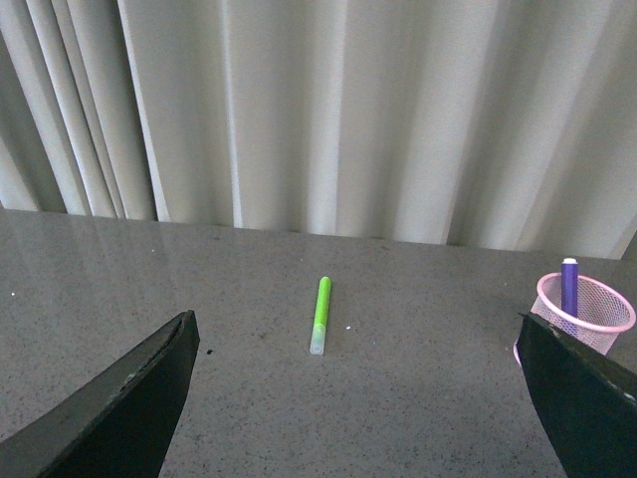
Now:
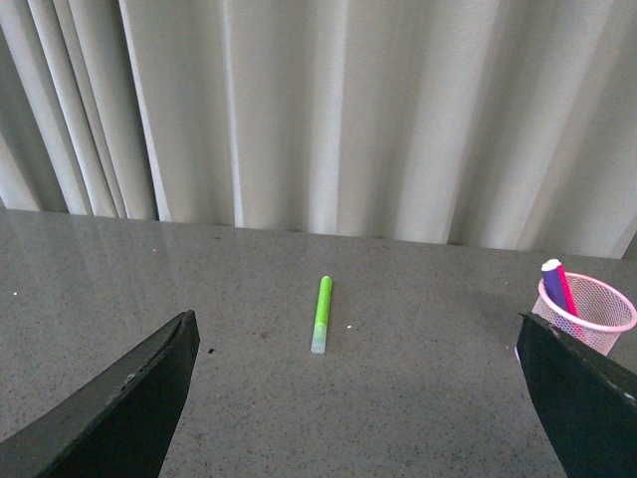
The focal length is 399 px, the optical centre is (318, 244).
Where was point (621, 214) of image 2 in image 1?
[620, 215]
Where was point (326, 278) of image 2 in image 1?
[325, 279]
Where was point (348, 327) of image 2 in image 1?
[347, 328]
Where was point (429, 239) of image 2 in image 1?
[428, 240]
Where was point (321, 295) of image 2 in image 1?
[320, 296]
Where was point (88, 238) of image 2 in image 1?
[86, 239]
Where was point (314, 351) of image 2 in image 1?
[312, 352]
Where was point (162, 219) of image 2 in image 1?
[161, 219]
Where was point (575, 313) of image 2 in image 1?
[574, 313]
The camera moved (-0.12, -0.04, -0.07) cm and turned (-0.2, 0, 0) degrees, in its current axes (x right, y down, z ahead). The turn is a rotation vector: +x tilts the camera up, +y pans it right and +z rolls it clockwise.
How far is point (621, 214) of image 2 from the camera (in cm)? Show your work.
Same point in image 1: (620, 215)
Lens distortion: small
Corrected for the turn = (620, 215) rotated by (0.2, 0, 0) degrees = (620, 214)
Disparity in x = 620 − 621 = -1 px, too small to triangulate
Depth ≈ 62.7 cm
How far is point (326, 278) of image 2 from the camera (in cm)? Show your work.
Same point in image 1: (325, 279)
Lens distortion: small
Corrected for the turn = (325, 279) rotated by (0.2, 0, 0) degrees = (325, 278)
Disparity in x = 325 − 326 = -1 px, too small to triangulate
Depth ≈ 55.6 cm
